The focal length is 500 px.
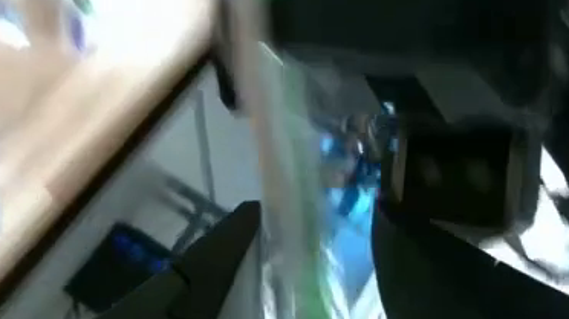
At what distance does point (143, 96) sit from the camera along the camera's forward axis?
0.45 m

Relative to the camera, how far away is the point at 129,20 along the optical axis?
1.211 feet

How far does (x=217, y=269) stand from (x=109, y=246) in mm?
2809

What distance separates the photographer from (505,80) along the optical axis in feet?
0.41

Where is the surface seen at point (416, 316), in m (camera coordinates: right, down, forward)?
(0.022, 0.026, 0.084)

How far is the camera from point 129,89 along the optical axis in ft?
1.39

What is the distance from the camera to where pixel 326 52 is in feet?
0.33

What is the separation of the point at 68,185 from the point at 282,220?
14.07 inches

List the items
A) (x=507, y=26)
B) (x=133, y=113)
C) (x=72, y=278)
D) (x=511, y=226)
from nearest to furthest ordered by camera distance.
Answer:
(x=507, y=26) → (x=511, y=226) → (x=133, y=113) → (x=72, y=278)

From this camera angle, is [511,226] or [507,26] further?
[511,226]

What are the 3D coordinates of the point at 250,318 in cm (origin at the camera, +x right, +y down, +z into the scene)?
(-0.6, 2.8, 8.9)

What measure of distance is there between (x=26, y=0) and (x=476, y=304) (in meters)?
0.29

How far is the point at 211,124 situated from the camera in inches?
125.23

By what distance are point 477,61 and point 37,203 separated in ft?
1.21

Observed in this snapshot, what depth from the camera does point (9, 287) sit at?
406mm

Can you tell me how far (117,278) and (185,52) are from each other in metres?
2.39

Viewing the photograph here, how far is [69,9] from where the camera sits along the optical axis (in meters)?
0.31

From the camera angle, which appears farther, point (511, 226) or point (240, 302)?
point (511, 226)

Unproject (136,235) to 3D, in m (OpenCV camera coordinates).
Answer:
(-0.813, 0.419, 2.751)

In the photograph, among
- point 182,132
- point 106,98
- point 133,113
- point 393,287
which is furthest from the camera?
point 182,132

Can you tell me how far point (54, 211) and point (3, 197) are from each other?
7.3cm

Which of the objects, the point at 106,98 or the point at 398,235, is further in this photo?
the point at 106,98

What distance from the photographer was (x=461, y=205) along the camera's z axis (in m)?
0.18
